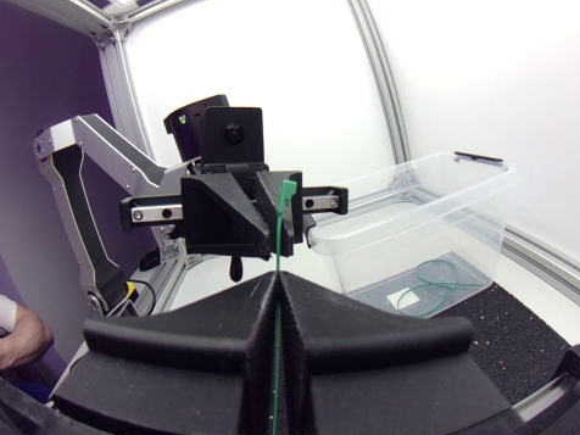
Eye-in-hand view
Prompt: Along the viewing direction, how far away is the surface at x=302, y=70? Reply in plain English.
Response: 69.2 cm.

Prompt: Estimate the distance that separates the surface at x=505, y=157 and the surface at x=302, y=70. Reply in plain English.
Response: I'd say 56.1 cm.

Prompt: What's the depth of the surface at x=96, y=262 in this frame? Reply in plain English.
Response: About 37.8 cm.

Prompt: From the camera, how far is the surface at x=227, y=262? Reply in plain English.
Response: Its depth is about 73.5 cm.

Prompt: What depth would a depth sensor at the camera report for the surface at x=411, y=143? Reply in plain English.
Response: About 73.8 cm.

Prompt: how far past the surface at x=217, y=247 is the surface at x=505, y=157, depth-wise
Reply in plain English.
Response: About 21.9 cm further away.

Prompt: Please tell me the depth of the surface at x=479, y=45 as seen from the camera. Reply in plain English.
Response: 32.8 cm or so.

